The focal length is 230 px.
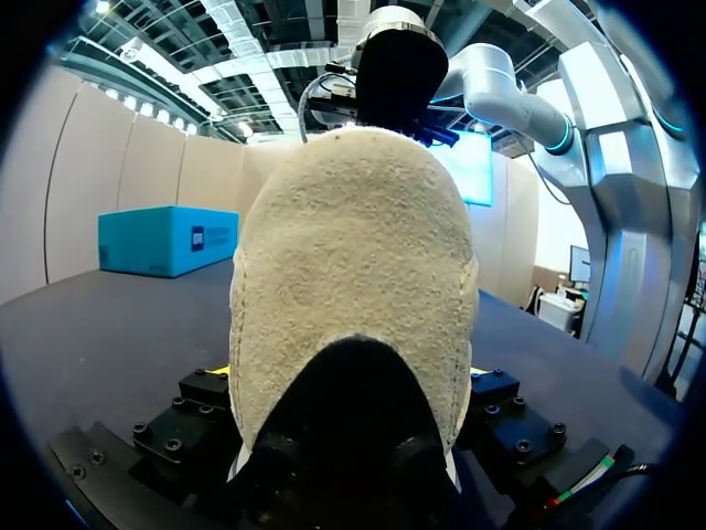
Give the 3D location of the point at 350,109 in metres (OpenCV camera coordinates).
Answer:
(-0.001, -0.137, 0.165)

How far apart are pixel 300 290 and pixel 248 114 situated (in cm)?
638.8

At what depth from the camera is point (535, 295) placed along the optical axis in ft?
6.982

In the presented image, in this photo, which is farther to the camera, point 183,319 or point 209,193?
point 209,193

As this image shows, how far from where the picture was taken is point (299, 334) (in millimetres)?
61

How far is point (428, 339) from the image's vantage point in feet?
0.205

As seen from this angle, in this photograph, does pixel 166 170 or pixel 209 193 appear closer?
pixel 166 170

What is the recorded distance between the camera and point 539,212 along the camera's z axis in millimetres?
2277

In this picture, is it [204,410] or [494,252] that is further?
[494,252]

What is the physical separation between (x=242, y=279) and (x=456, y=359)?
2.79 inches

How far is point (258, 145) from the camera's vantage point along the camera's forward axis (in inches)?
92.33

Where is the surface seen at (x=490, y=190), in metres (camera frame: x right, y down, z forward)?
(1.160, -0.666, 1.614)

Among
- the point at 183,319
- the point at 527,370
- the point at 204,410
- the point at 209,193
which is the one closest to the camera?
the point at 204,410

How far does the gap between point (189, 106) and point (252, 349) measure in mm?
6464

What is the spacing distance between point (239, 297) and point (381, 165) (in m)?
0.060

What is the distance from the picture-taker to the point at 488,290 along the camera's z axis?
7.372 ft

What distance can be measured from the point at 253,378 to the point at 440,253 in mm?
69

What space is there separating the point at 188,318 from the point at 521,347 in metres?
0.372

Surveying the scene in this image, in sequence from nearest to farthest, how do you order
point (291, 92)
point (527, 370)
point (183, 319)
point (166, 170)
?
point (527, 370) < point (183, 319) < point (166, 170) < point (291, 92)

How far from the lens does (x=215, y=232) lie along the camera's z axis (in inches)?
21.05

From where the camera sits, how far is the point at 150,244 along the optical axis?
0.337 m

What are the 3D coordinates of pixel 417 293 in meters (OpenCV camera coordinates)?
(0.019, 0.006, 0.064)

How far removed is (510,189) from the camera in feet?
6.789
